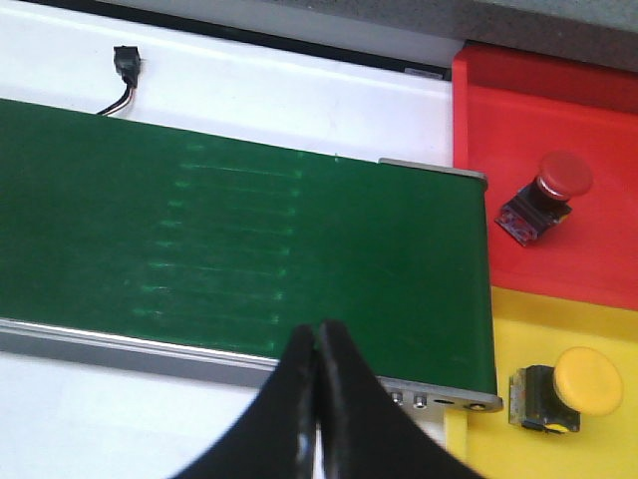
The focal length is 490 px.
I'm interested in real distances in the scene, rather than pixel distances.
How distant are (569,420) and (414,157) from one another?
239 mm

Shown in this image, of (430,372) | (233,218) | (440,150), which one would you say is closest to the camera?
(430,372)

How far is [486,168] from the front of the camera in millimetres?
444

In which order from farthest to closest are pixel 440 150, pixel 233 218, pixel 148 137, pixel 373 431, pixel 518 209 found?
pixel 440 150 > pixel 518 209 > pixel 148 137 > pixel 233 218 > pixel 373 431

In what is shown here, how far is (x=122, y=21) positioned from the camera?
1.599 feet

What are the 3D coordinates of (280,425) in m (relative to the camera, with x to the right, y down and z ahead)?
(-0.005, 0.029, 0.073)

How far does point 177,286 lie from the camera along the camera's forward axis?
285mm

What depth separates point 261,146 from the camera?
34.0 centimetres

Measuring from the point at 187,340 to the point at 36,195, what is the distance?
134 mm

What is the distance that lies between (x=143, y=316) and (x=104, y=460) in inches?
3.90

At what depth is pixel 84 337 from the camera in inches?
10.56

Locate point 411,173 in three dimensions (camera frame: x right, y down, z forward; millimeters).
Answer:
(66, -38, 342)

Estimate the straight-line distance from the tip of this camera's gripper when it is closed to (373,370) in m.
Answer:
0.166

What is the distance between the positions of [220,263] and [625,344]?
0.304 m

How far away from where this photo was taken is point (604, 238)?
419mm

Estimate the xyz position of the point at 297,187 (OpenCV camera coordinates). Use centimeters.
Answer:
(-1.2, -2.7, 32.7)

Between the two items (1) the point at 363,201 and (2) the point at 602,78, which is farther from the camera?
(2) the point at 602,78

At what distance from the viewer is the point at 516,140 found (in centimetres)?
46.5

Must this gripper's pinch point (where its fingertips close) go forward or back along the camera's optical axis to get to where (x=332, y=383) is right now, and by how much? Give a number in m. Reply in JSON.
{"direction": "back", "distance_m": 0.031}

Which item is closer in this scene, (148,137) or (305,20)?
(148,137)

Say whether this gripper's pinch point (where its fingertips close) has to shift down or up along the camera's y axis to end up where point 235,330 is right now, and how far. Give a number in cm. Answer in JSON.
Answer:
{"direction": "down", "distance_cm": 2.6}

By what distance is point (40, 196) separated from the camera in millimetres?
304

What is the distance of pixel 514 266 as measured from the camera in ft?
1.292

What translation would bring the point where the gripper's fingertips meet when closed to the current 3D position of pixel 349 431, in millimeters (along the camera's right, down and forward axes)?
(2, -3, -45)

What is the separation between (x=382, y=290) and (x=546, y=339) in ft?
0.504

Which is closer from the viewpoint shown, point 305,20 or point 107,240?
point 107,240

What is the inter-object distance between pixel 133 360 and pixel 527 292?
0.874 ft
